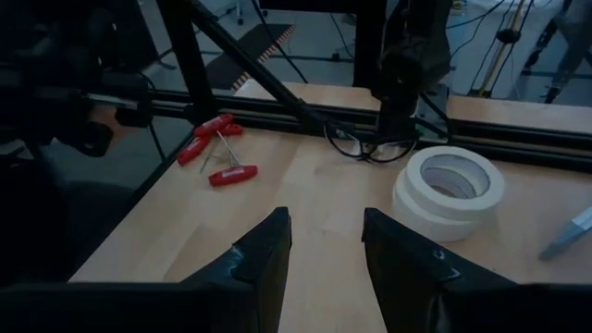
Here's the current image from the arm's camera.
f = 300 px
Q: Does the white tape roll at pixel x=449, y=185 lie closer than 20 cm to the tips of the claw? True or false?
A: false
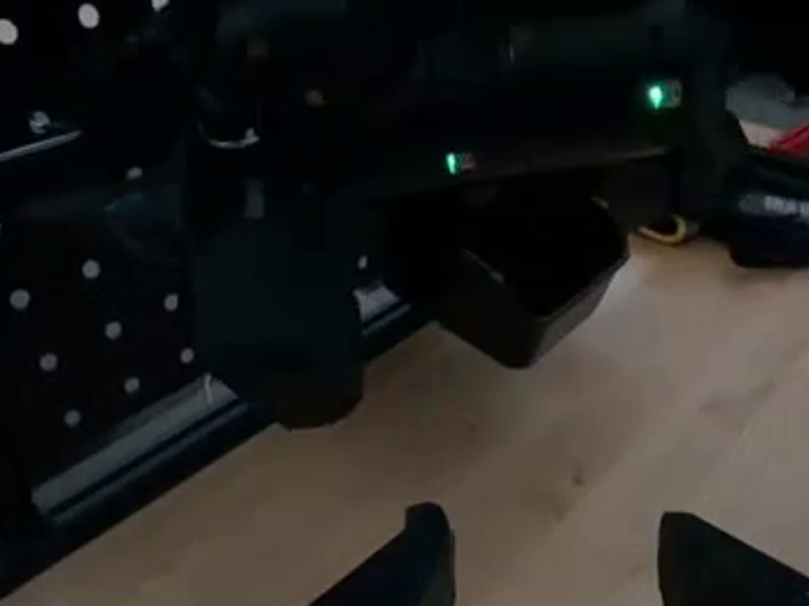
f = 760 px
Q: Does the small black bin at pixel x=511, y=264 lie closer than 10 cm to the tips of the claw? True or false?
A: false
